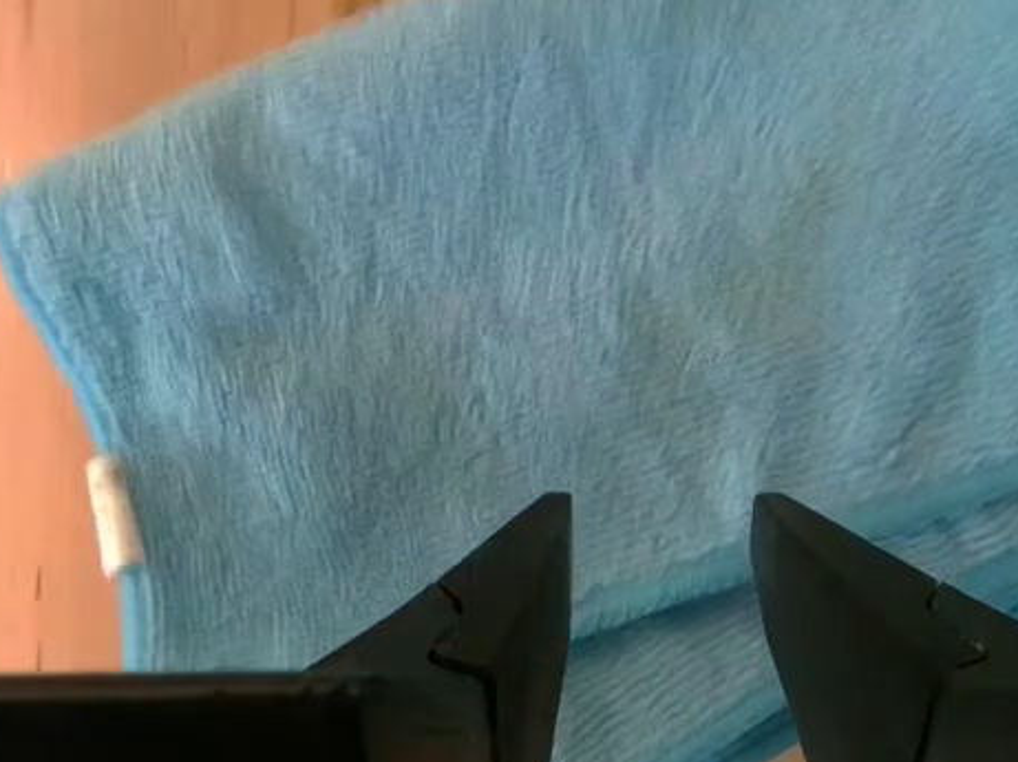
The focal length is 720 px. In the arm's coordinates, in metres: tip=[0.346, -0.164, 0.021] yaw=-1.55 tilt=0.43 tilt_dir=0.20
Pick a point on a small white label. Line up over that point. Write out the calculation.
Small white label: pixel (120, 537)
Spot straight below the gripper: (673, 512)
Offset right in the image: about -0.109 m
Offset up in the image: about -0.005 m
Image right, in the arm's axes = (cos(yaw), sin(yaw)) = (cos(-1.55), sin(-1.55)) = (0.021, -1.000)
Image up, in the arm's axes = (-sin(yaw), cos(yaw)) = (1.000, 0.021)
Move = offset right * image right + offset up * image up = -0.109 * (0.021, -1.000) + (-0.005) * (1.000, 0.021) = (-0.007, 0.109) m
Target = tip + move = (0.346, -0.164) + (-0.007, 0.109) = (0.339, -0.055) m
Length of the move = sqrt((-0.007)^2 + 0.109^2) = 0.109 m
Already lined up (within 0.02 m)? 0.109 >= 0.02, so no
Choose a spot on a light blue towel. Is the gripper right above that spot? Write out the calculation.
Light blue towel: pixel (659, 255)
Spot straight below the gripper: (673, 512)
Offset right in the image: about -0.002 m
Offset up in the image: about 0.052 m
Image right, in the arm's axes = (cos(yaw), sin(yaw)) = (cos(-1.55), sin(-1.55)) = (0.021, -1.000)
Image up, in the arm's axes = (-sin(yaw), cos(yaw)) = (1.000, 0.021)
Move = offset right * image right + offset up * image up = -0.002 * (0.021, -1.000) + 0.052 * (1.000, 0.021) = (0.052, 0.003) m
Target = tip + move = (0.346, -0.164) + (0.052, 0.003) = (0.398, -0.161) m
Length of the move = sqrt(0.052^2 + 0.003^2) = 0.052 m
Lined up (within 0.02 m)? 0.052 >= 0.02, so no
